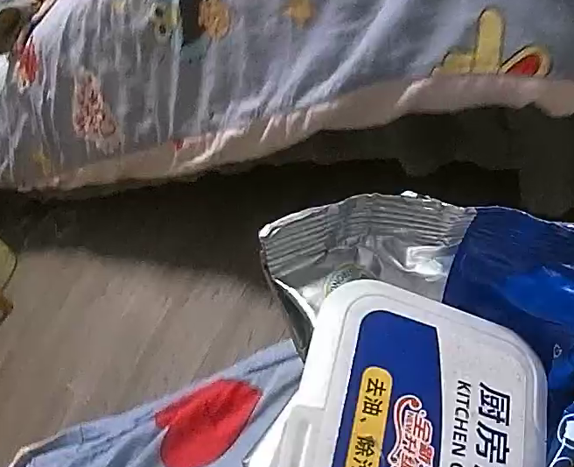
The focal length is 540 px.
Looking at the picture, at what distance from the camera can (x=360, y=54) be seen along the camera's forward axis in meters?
0.39

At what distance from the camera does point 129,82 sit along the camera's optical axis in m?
0.76

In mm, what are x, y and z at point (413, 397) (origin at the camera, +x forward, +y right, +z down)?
(104, 25, 33)

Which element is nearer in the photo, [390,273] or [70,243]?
[390,273]

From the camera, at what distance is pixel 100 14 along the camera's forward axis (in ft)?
2.44

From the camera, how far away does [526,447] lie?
0.10 meters

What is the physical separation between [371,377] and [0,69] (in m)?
1.40

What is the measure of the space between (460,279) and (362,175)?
74.7cm

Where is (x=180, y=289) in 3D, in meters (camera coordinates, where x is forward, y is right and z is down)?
(0.935, -0.188, 0.092)

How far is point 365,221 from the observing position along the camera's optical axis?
0.434 ft

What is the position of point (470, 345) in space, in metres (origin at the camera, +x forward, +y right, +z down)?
(0.113, 0.041, 0.024)

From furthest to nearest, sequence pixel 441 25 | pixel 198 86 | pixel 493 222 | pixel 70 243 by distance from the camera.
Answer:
pixel 70 243
pixel 198 86
pixel 441 25
pixel 493 222

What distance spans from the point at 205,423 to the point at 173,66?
0.48m

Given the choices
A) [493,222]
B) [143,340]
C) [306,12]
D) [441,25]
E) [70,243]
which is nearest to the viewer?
[493,222]

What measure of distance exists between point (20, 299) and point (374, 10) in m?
1.32

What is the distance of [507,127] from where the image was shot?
1.481 feet

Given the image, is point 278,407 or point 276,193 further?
point 276,193

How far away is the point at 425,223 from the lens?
5.05 inches

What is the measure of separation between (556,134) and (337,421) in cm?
40.4

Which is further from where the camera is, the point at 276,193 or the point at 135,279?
the point at 135,279

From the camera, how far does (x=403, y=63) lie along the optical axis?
34.9 centimetres

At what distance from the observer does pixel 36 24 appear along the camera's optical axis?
100.6 centimetres
